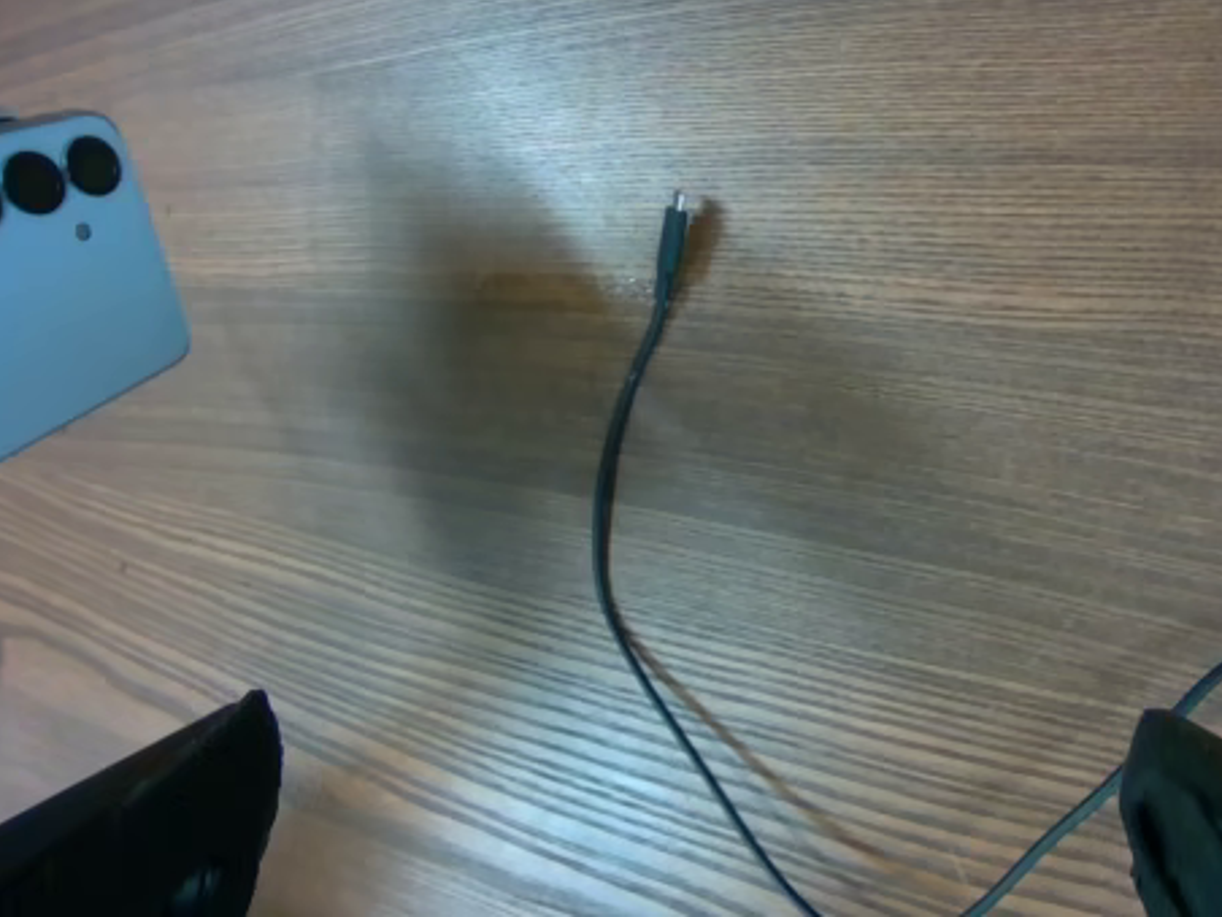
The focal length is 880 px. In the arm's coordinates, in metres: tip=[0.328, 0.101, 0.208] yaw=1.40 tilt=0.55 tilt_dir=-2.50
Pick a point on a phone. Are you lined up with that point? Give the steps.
Phone: pixel (17, 320)
Where the gripper would land: (968, 496)
Gap right in the picture ~ -0.193 m
Gap up in the picture ~ 0.053 m
Picture right, in the arm's axes = (cos(yaw), sin(yaw)) = (cos(1.40), sin(1.40)) = (0.170, 0.985)
Picture up, in the arm's axes = (-sin(yaw), cos(yaw)) = (-0.985, 0.170)
Move = gap right * picture right + gap up * picture up = -0.193 * (0.170, 0.985) + 0.053 * (-0.985, 0.170) = (-0.085, -0.181) m
Goal = tip + move = (0.328, 0.101) + (-0.085, -0.181) = (0.243, -0.080) m
Length of the move = sqrt((-0.085)**2 + (-0.181)**2) = 0.200 m
Lined up (within 0.02 m)? 0.200 >= 0.02, so no
